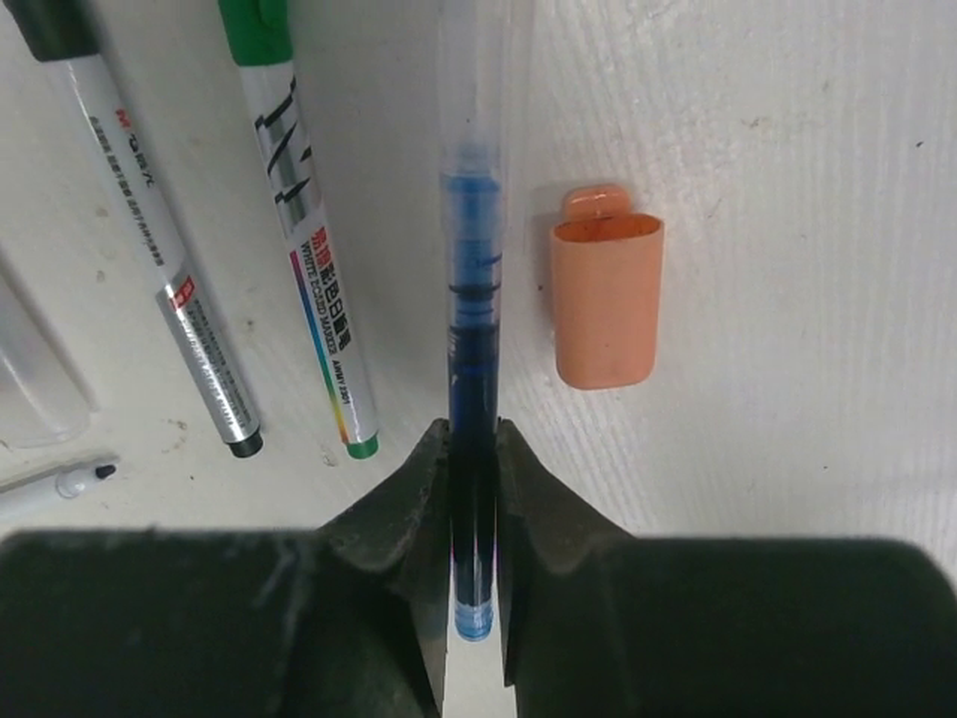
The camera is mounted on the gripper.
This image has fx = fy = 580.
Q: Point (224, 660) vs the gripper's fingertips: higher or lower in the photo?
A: Lower.
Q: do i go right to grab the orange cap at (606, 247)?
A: Yes.
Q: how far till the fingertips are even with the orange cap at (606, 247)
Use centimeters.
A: 1.2 centimeters.
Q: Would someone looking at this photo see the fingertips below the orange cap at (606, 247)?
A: Yes.
